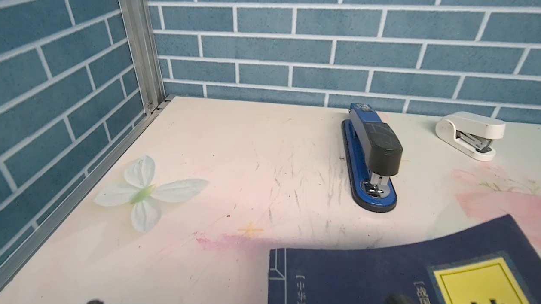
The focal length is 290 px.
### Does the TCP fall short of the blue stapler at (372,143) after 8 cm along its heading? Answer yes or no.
yes

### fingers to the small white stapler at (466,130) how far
35.5 cm

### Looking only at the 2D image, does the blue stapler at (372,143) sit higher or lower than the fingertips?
higher

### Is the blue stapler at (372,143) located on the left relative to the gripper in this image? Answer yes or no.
no

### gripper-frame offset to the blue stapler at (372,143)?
11.5 cm to the right, 3.6 cm down, 17.2 cm forward

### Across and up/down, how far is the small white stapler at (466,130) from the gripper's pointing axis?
25.6 cm to the right, 5.6 cm down

